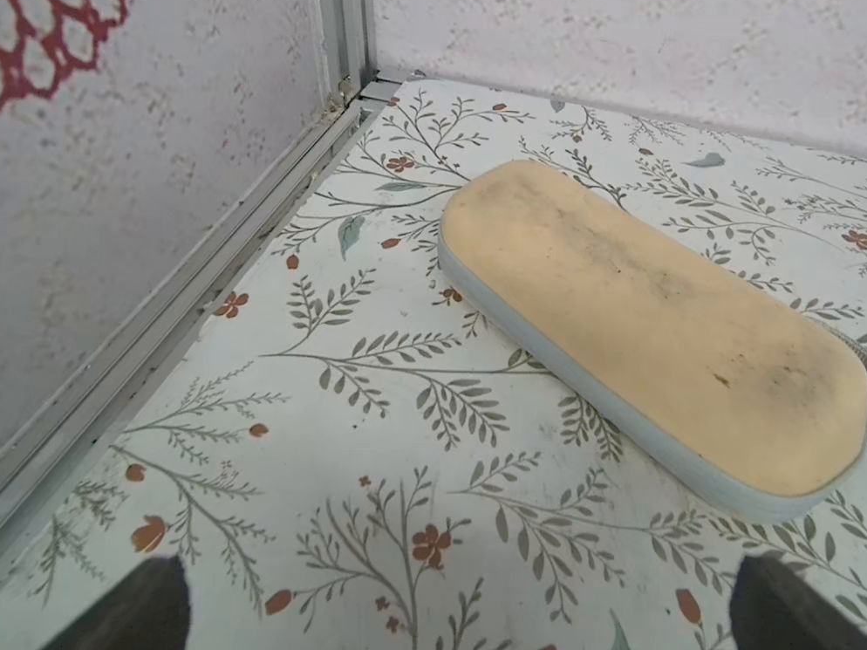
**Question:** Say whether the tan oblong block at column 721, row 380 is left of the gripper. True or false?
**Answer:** false

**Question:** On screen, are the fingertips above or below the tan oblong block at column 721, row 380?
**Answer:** In the 2D image, the fingertips are below the tan oblong block at column 721, row 380.

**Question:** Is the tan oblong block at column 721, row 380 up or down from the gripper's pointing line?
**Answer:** You'd move down.

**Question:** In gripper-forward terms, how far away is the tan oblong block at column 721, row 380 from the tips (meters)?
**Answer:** It's 0.098 meters.

